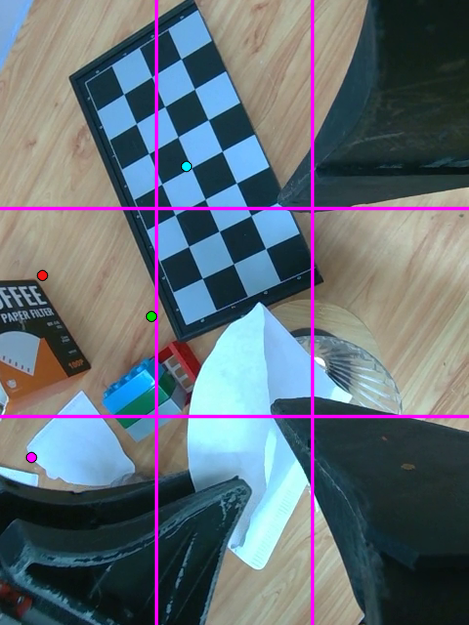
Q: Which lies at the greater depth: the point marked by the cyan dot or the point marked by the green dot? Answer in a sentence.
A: Of the point marked by the cyan dot and the point marked by the green dot, the one farther from the camera is the point marked by the green dot.
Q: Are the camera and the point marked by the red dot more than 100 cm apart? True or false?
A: false
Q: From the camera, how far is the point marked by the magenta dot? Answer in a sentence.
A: The scene depth at the point marked by the magenta dot is 53.7 cm.
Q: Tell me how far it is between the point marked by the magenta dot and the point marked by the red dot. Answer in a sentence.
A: The distance of the point marked by the magenta dot from the point marked by the red dot is about 23.1 cm.
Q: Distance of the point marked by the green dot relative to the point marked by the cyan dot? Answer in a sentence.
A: As the crow flies, the point marked by the cyan dot to the point marked by the green dot is 17.2 cm.
